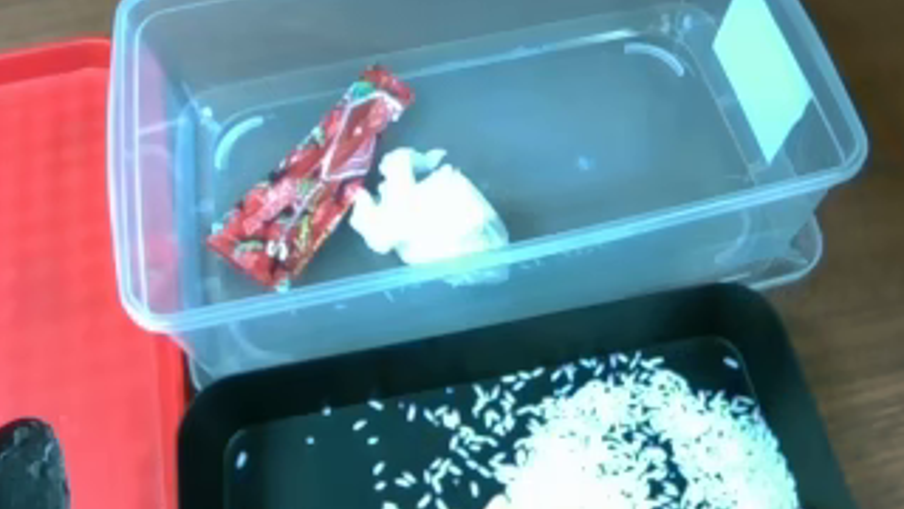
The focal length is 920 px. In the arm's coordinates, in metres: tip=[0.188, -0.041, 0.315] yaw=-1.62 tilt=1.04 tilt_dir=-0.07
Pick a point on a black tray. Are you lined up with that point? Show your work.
Black tray: pixel (295, 496)
Spot straight below the gripper: below the image
Error right in the image: about -0.086 m
Error up in the image: about 0.073 m
Image right, in the arm's axes = (cos(yaw), sin(yaw)) = (cos(-1.62), sin(-1.62)) = (-0.049, -0.999)
Image up, in the arm's axes = (-sin(yaw), cos(yaw)) = (0.999, -0.049)
Move = error right * image right + error up * image up = -0.086 * (-0.049, -0.999) + 0.073 * (0.999, -0.049) = (0.077, 0.082) m
Target = tip + move = (0.188, -0.041) + (0.077, 0.082) = (0.265, 0.041) m
Length of the move = sqrt(0.077^2 + 0.082^2) = 0.112 m
Lined up (within 0.02 m)? 0.112 >= 0.02, so no
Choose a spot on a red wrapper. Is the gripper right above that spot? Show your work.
Red wrapper: pixel (269, 233)
Spot straight below the gripper: below the image
Error right in the image: about -0.112 m
Error up in the image: about 0.195 m
Image right, in the arm's axes = (cos(yaw), sin(yaw)) = (cos(-1.62), sin(-1.62)) = (-0.049, -0.999)
Image up, in the arm's axes = (-sin(yaw), cos(yaw)) = (0.999, -0.049)
Move = error right * image right + error up * image up = -0.112 * (-0.049, -0.999) + 0.195 * (0.999, -0.049) = (0.200, 0.102) m
Target = tip + move = (0.188, -0.041) + (0.200, 0.102) = (0.388, 0.061) m
Length of the move = sqrt(0.200^2 + 0.102^2) = 0.225 m
Lined up (within 0.02 m)? 0.225 >= 0.02, so no
